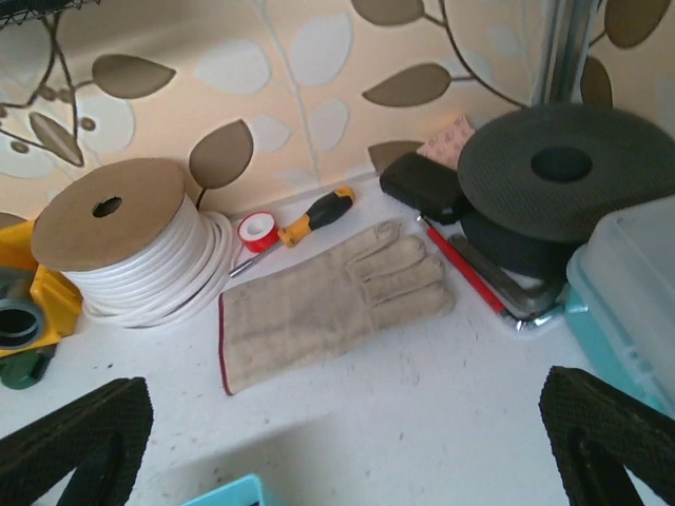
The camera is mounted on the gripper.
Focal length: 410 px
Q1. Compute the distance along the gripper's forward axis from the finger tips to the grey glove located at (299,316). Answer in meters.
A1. 0.273 meters

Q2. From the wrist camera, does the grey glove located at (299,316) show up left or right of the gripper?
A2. left

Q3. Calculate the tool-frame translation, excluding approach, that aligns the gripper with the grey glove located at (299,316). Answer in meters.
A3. left 0.042 meters, then down 0.176 meters

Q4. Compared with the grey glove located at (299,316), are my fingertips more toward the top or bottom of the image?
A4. bottom

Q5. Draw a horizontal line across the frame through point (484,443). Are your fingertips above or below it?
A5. above

